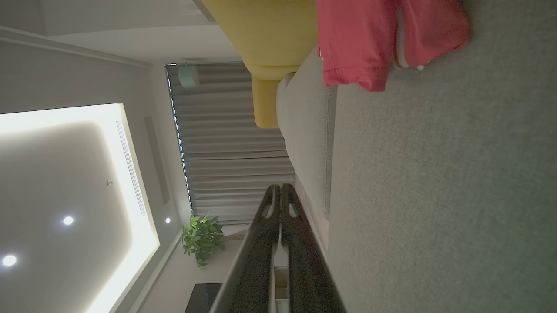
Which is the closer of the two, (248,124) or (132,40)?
(132,40)

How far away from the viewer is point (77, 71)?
203.0 cm

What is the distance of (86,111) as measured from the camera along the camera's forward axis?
2211 mm

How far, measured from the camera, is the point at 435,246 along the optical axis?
5.56 inches

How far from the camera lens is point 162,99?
11.143 ft

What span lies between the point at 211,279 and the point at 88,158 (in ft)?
7.081

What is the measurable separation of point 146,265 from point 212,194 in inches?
59.54

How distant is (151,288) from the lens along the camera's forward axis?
2.869 m

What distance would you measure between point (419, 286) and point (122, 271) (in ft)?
11.748

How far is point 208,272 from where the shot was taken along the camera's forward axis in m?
3.159

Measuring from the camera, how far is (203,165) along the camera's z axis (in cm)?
384.4

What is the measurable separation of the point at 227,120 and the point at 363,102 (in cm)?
356.7

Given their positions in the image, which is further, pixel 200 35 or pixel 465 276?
pixel 200 35

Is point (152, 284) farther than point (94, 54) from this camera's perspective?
Yes

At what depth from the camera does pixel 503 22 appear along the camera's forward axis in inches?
3.67

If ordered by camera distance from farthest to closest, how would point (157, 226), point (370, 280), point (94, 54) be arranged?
1. point (157, 226)
2. point (94, 54)
3. point (370, 280)

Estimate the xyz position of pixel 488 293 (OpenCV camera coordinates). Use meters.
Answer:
(0.111, 0.064, 0.107)

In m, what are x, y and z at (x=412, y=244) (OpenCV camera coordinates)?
(0.102, 0.054, 0.162)

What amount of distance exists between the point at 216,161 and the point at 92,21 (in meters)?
2.533

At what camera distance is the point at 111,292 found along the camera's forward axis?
2.503 meters

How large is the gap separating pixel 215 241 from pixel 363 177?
3671mm

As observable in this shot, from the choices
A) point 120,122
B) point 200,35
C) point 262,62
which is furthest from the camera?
point 120,122

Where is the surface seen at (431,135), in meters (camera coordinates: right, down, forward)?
(0.102, -0.026, 0.141)
